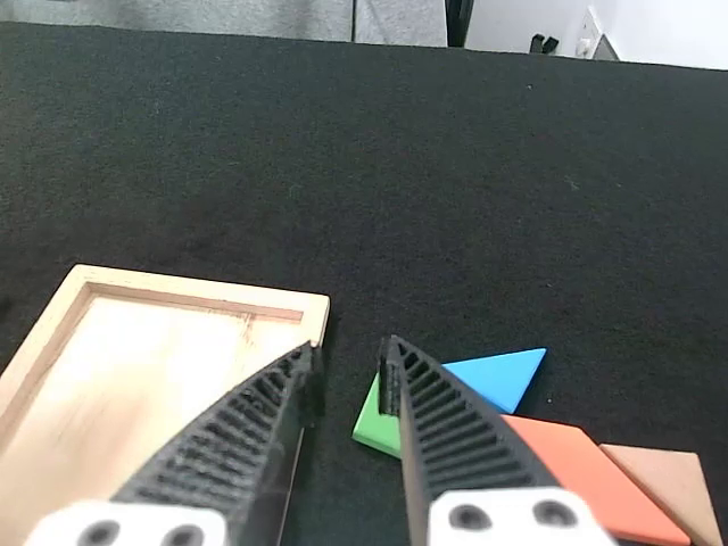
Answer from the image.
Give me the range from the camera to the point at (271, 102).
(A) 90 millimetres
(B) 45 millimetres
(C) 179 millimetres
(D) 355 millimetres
(D) 355 millimetres
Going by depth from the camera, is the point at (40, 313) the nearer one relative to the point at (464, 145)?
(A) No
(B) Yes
(B) Yes
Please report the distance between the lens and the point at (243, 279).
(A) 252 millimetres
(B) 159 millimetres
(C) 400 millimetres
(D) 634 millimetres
(A) 252 millimetres
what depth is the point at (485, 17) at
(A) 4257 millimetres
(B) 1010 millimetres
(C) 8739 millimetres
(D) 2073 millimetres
(B) 1010 millimetres
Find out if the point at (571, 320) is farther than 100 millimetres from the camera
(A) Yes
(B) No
(A) Yes
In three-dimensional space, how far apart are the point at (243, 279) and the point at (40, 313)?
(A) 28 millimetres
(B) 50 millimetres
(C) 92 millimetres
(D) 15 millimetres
(C) 92 millimetres
